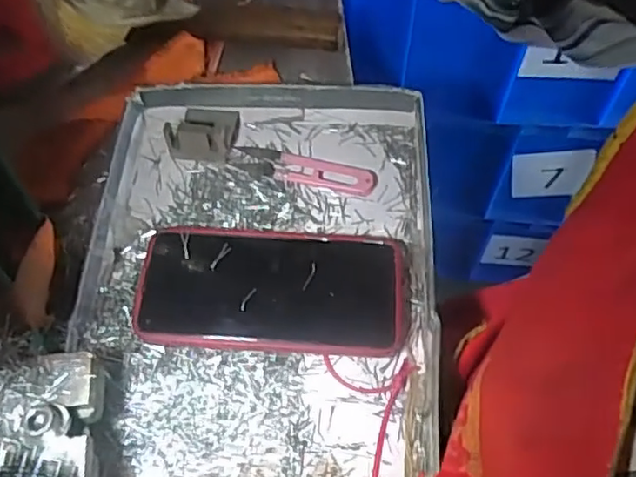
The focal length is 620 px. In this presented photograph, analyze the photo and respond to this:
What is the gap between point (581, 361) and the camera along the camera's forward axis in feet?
0.75

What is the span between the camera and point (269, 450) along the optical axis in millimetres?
351

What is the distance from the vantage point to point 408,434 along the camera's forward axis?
0.35 m

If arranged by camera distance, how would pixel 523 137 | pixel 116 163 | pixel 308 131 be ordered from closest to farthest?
1. pixel 116 163
2. pixel 308 131
3. pixel 523 137

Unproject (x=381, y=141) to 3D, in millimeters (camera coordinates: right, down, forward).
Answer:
(47, -71, 456)

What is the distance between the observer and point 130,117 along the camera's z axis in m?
0.44

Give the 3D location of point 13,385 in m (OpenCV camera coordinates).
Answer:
(-0.147, 0.071, 0.301)

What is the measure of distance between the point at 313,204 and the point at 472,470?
0.670 feet

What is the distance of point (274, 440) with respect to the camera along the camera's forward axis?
0.35 meters

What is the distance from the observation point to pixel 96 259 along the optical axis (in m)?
0.39

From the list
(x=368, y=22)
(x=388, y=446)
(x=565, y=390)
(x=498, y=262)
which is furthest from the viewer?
(x=498, y=262)

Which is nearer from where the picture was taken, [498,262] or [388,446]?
[388,446]

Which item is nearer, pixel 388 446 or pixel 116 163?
pixel 388 446

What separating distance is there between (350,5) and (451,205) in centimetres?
41.4

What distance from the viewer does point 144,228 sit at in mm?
423

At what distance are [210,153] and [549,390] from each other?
0.29 meters

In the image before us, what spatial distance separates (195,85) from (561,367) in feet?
1.05

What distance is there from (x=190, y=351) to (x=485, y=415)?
17.5 cm

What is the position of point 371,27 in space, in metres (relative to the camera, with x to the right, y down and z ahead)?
(0.050, -0.198, 0.584)

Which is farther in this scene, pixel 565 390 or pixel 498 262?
pixel 498 262

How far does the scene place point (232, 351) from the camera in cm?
37.2

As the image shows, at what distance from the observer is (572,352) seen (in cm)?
23.4

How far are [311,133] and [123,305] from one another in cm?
18.3
